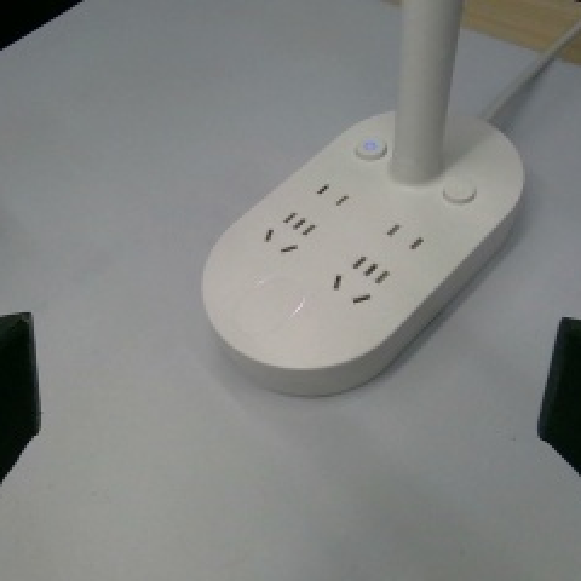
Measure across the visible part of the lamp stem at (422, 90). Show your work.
Physical span ≈ 2.1 cm
Endpoints: (399, 89), (449, 92)
Apparent span = √((449 − 399)² + (92 − 89)²) = 50 px
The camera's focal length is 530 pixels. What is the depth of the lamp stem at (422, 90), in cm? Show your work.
Distance from the camera = focal length × physical span ÷ apparent span = 530 × 2.1 ÷ 50 = 22.3 cm
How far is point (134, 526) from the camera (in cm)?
22.6
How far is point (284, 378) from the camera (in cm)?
22.6
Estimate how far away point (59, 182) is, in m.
0.365
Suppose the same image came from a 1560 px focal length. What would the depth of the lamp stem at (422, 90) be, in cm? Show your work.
Distance from the camera = focal length × physical span ÷ apparent span = 1560 × 2.1 ÷ 50 = 65.5 cm
